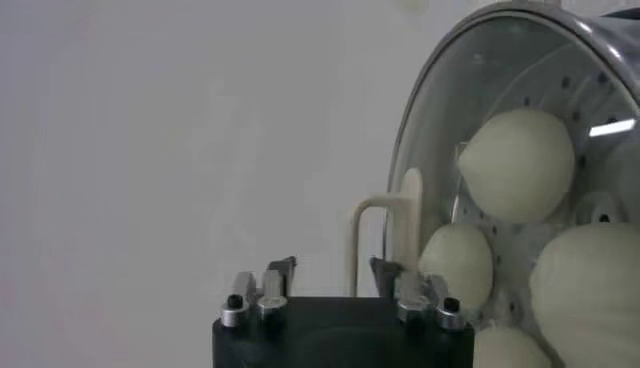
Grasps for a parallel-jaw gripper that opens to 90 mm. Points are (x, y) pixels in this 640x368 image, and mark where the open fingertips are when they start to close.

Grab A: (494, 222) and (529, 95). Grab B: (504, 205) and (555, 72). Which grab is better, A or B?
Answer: A

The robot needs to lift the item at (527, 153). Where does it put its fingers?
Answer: [[497, 221], [549, 102]]

